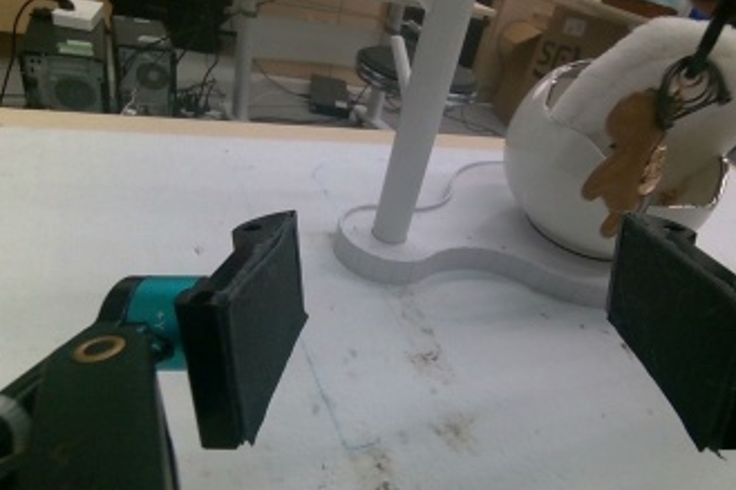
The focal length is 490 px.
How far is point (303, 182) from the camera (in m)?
0.330
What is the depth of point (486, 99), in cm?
311.7
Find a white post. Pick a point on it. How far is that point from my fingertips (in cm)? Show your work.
Where the fingertips would meet: pixel (455, 271), depth ~ 11.4 cm
White post: pixel (435, 72), depth ~ 22.7 cm
Ahead = object depth - fingertip depth = 22.7 - 11.4 = 11.3 cm
Right of the fingertips ~ 0.0 cm
Down from the fingertips ~ -8.5 cm
Distance = sqrt(ahead**2 + right**2 + down**2) = sqrt(11.3**2 + 0.0**2 + (-8.5)**2) = 14.1 cm
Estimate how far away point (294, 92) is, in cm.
232.5
